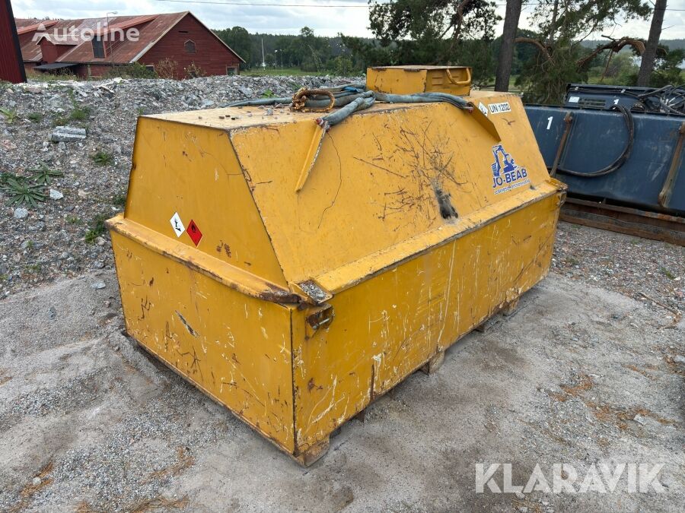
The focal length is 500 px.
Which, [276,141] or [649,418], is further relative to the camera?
[649,418]

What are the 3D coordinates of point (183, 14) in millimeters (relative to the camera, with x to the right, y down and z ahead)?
(-7262, -11058, 22703)

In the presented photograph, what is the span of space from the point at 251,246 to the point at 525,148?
2.72 m

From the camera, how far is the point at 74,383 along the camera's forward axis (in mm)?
3262

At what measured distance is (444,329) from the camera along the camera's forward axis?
3242mm

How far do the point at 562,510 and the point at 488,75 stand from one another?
41.9 ft

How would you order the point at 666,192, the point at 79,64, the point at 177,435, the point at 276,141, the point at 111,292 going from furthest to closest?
the point at 79,64 > the point at 666,192 > the point at 111,292 > the point at 177,435 > the point at 276,141

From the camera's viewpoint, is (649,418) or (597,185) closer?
(649,418)

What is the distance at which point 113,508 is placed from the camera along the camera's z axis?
240cm

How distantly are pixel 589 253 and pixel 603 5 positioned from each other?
1062cm

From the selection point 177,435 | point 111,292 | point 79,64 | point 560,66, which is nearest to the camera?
point 177,435

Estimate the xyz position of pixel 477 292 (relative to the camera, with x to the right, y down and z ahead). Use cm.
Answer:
(94, 25, 348)

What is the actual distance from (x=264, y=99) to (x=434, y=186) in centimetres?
125

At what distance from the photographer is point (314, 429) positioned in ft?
8.23

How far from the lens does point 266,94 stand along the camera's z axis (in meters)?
8.97

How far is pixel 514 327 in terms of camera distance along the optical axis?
4.07 meters

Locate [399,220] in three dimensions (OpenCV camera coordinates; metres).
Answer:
(0.32, -0.21, 2.80)

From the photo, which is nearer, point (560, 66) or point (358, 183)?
point (358, 183)

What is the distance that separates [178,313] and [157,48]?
22.7m

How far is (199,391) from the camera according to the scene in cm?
319

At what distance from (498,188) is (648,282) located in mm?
2368

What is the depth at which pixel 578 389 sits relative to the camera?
3.33m

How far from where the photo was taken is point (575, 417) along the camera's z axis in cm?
307
